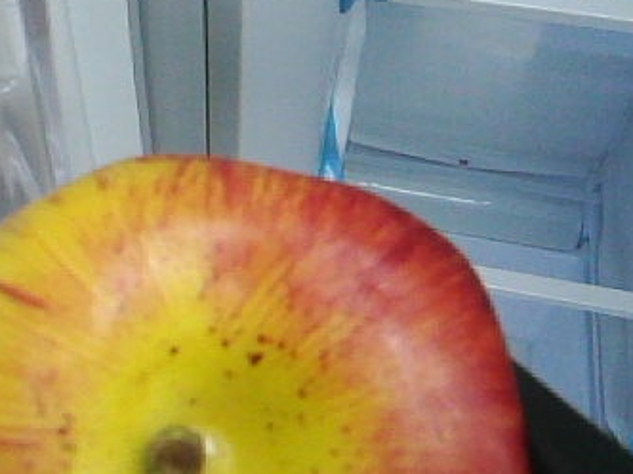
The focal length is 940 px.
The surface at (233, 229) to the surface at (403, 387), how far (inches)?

0.9in

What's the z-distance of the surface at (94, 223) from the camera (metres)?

0.092m

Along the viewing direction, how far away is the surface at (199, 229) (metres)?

0.091m

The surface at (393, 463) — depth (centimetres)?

8.8cm

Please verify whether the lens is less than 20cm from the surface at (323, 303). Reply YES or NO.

YES

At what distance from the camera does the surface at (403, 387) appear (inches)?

3.5in

